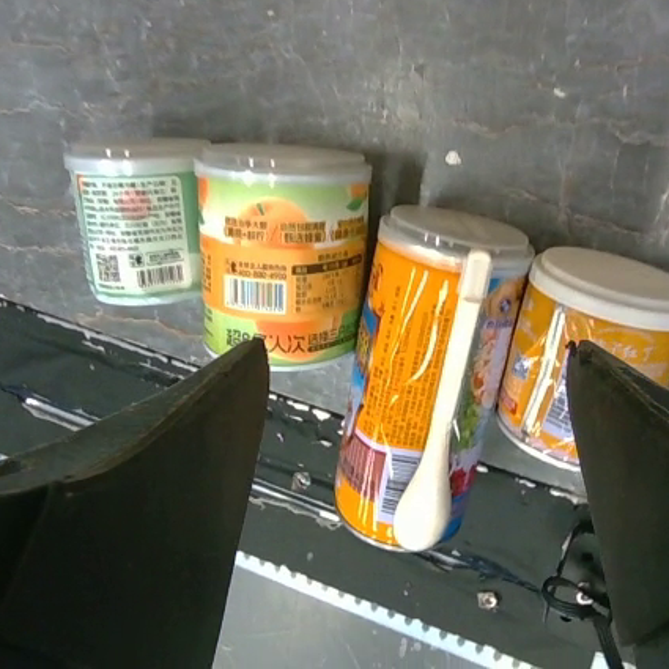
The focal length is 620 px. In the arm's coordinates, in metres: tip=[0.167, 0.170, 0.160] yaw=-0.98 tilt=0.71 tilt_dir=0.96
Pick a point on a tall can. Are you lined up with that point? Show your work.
Tall can: pixel (425, 243)
Where the gripper would land if it went straight down: (483, 288)
Offset right in the picture ≈ -0.025 m
Offset up in the picture ≈ 0.015 m
Picture right, in the arm's axes = (cos(yaw), sin(yaw)) = (cos(-0.98), sin(-0.98)) = (0.557, -0.830)
Picture up, in the arm's axes = (-sin(yaw), cos(yaw)) = (0.830, 0.557)
Move = offset right × picture right + offset up × picture up = -0.025 × (0.557, -0.830) + 0.015 × (0.830, 0.557) = (-0.001, 0.029) m
Target = tip + move = (0.167, 0.170) + (-0.001, 0.029) = (0.166, 0.199) m
Distance to move = √((-0.001)² + 0.029²) = 0.029 m
Lined up (within 0.02 m)? 0.029 ≥ 0.02, so no
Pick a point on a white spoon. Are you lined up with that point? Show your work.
White spoon: pixel (421, 518)
Where the gripper would land if it went straight down: (483, 288)
Offset right in the picture ≈ -0.025 m
Offset up in the picture ≈ -0.101 m
Picture right, in the arm's axes = (cos(yaw), sin(yaw)) = (cos(-0.98), sin(-0.98)) = (0.557, -0.830)
Picture up, in the arm's axes = (-sin(yaw), cos(yaw)) = (0.830, 0.557)
Move = offset right × picture right + offset up × picture up = -0.025 × (0.557, -0.830) + (-0.101) × (0.830, 0.557) = (-0.098, -0.036) m
Target = tip + move = (0.167, 0.170) + (-0.098, -0.036) = (0.069, 0.134) m
Distance to move = √((-0.098)² + (-0.036)²) = 0.104 m
Lined up (within 0.02 m)? 0.104 ≥ 0.02, so no
